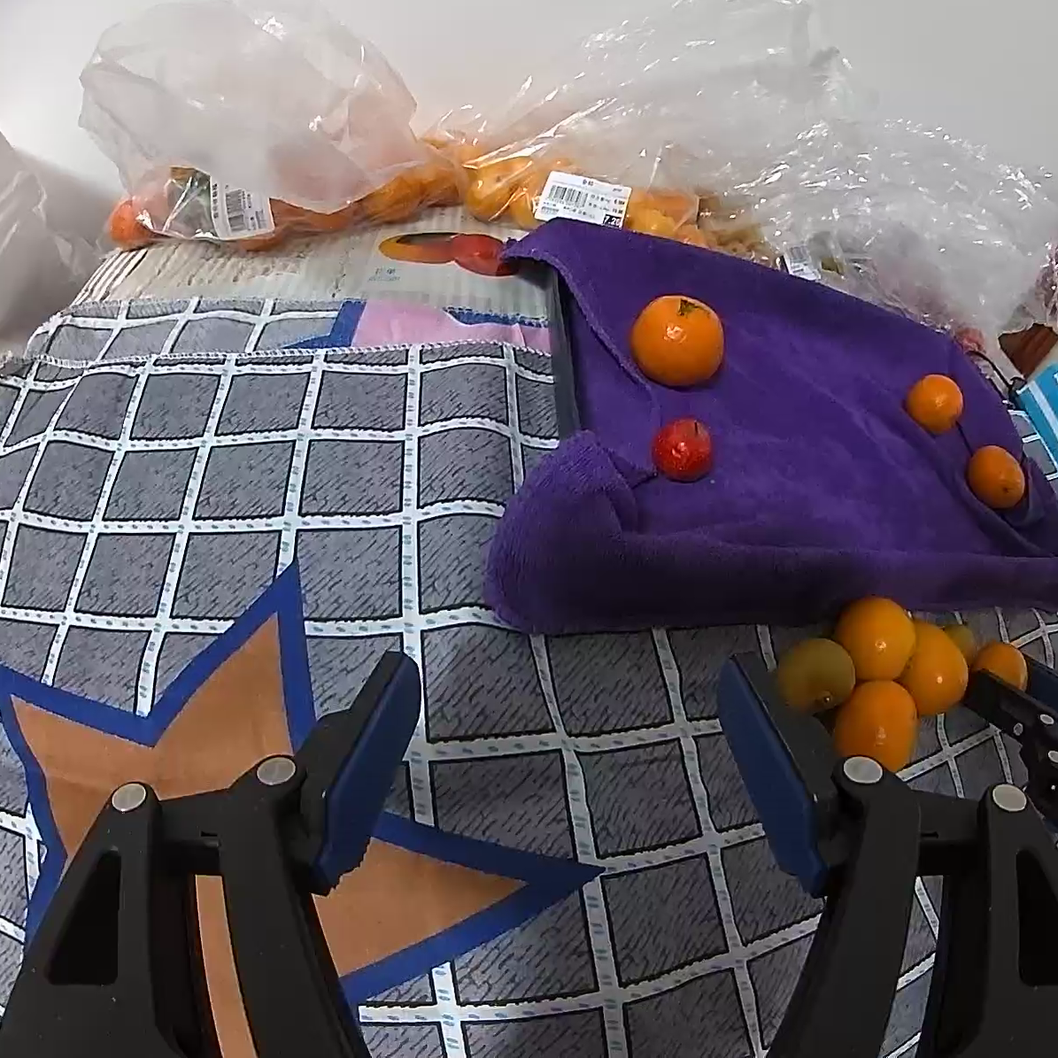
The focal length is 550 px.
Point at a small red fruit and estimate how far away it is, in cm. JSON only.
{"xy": [683, 444], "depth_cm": 20.1}
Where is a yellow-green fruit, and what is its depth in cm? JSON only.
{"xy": [816, 668], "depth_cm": 16.4}
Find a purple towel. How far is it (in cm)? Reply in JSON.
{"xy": [831, 500], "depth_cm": 23.1}
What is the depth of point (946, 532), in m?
0.245
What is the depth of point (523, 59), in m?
0.270
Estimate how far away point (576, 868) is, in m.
0.124
